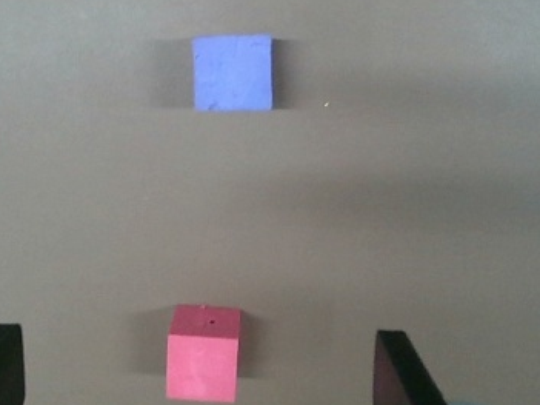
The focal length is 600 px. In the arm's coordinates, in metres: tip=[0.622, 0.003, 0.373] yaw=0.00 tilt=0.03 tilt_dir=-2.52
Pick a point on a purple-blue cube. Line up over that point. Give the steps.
Purple-blue cube: at (233, 74)
Going straight down, the gripper lands at: (235, 163)
Error right in the image: about 0.001 m
Error up in the image: about 0.079 m
Image right, in the arm's axes = (cos(yaw), sin(yaw)) = (cos(0.00), sin(0.00)) = (1.000, 0.000)
Image up, in the arm's axes = (-sin(yaw), cos(yaw)) = (0.000, 1.000)
Move = error right * image right + error up * image up = 0.001 * (1.000, 0.000) + 0.079 * (0.000, 1.000) = (0.001, 0.079) m
Goal = tip + move = (0.622, 0.003) + (0.001, 0.079) = (0.623, 0.082) m
Distance to move = sqrt(0.001^2 + 0.079^2) = 0.079 m
Lined up before the move (within 0.02 m)? 0.079 >= 0.02, so no
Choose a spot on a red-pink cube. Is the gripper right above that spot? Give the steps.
Red-pink cube: at (203, 356)
Going straight down, the gripper lands at: (235, 163)
Error right in the image: about -0.028 m
Error up in the image: about -0.158 m
Image right, in the arm's axes = (cos(yaw), sin(yaw)) = (cos(0.00), sin(0.00)) = (1.000, 0.000)
Image up, in the arm's axes = (-sin(yaw), cos(yaw)) = (0.000, 1.000)
Move = error right * image right + error up * image up = -0.028 * (1.000, 0.000) + (-0.158) * (0.000, 1.000) = (-0.028, -0.158) m
Goal = tip + move = (0.622, 0.003) + (-0.028, -0.158) = (0.594, -0.155) m
Distance to move = sqrt((-0.028)^2 + (-0.158)^2) = 0.160 m
Lined up (within 0.02 m)? 0.160 >= 0.02, so no
